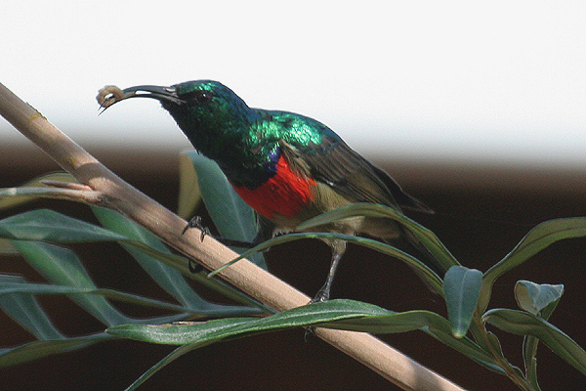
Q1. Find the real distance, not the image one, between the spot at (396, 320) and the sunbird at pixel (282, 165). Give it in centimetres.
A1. 11.5 cm

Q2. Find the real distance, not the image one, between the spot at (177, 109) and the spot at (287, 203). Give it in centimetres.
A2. 4.8 cm

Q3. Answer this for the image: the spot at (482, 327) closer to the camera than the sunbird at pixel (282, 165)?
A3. yes

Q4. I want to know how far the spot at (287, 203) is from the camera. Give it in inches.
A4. 12.1 in

